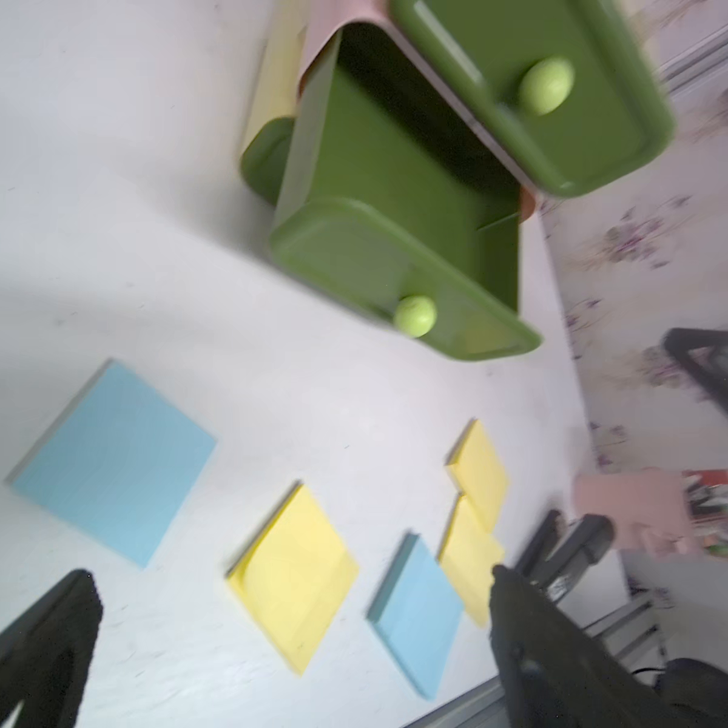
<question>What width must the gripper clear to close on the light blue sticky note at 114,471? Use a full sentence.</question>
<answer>Measured across, the light blue sticky note at 114,471 comes to 0.08 m.</answer>
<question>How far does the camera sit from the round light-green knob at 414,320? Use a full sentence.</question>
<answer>The distance between the lens and the round light-green knob at 414,320 is 0.24 m.</answer>
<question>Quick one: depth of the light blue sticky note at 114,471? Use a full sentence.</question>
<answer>The z-distance from the camera to the light blue sticky note at 114,471 is 0.22 m.</answer>
